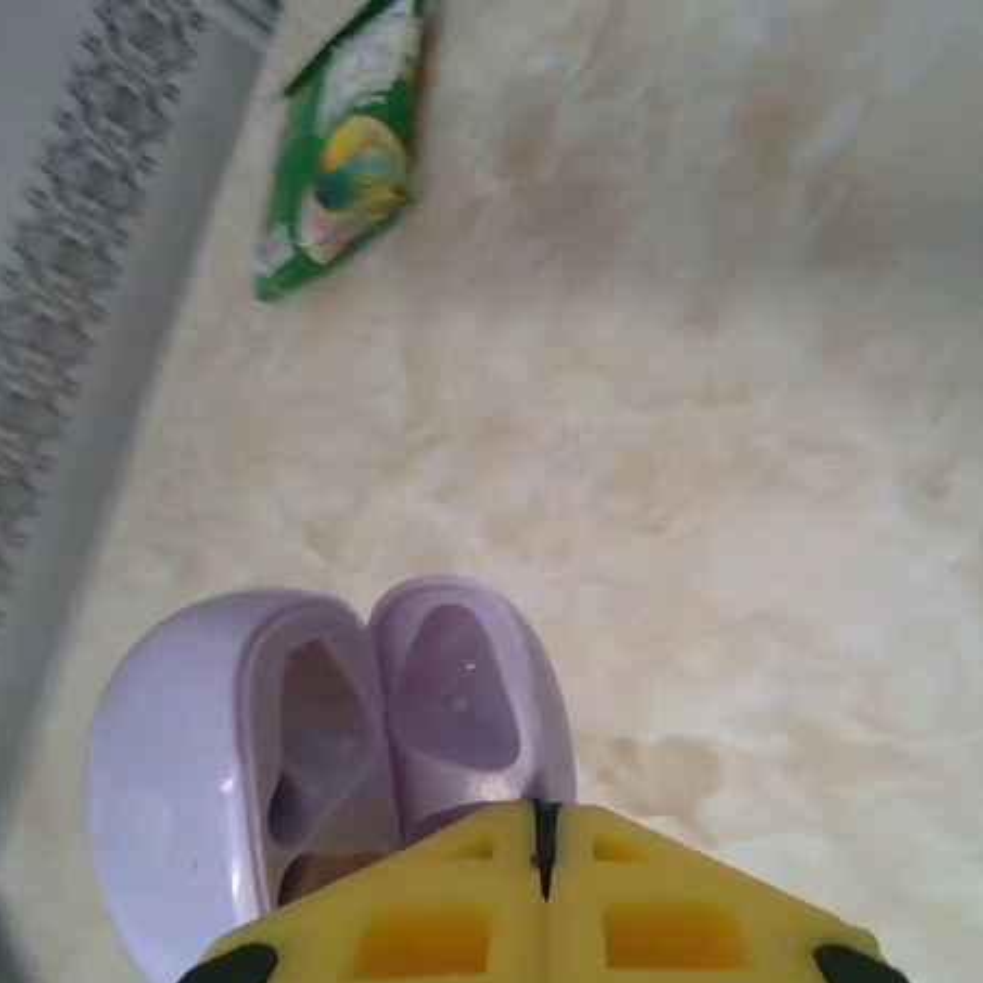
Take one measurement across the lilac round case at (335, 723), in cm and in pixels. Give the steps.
Real span ≈ 5.0 cm
Endpoints: (89, 840), (531, 632)
Span in pixels = √((531 − 89)² + (840 − 632)²) = 488 px
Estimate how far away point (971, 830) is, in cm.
19.1
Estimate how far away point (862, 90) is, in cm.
26.0
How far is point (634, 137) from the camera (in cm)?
32.7
